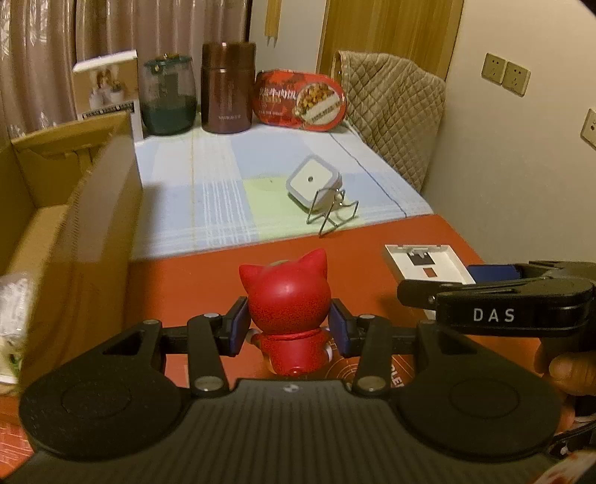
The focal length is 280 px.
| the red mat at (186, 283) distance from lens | 10.6 inches |
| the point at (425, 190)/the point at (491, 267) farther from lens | the point at (425, 190) |
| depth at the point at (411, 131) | 30.1 inches |
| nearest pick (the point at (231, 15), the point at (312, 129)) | the point at (312, 129) |
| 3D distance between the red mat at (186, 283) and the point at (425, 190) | 38.6 inches |
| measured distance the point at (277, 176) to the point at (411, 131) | 22.3 inches |
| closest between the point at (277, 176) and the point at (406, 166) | the point at (277, 176) |
